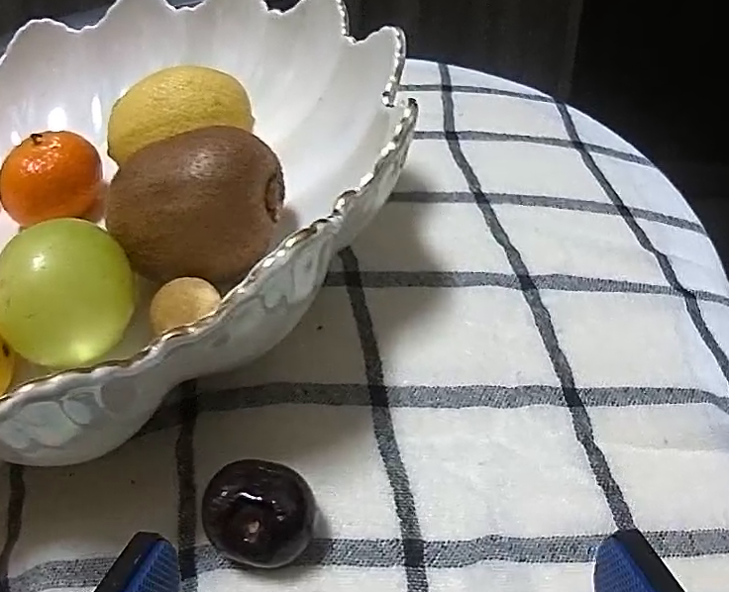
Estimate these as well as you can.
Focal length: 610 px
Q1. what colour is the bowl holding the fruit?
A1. White with a gold rim

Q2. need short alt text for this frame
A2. A scalloped bowl of assorted fruit on a checked tablecloth, with one dark round fruit lying outside it.

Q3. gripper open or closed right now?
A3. The gripper is open, with its two fingers well apart.

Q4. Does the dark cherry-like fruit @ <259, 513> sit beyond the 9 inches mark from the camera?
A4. No.

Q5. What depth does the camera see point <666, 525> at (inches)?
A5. I'd say 5.9 inches.

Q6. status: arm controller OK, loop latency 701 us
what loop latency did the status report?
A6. The reported loop latency is 701 us.

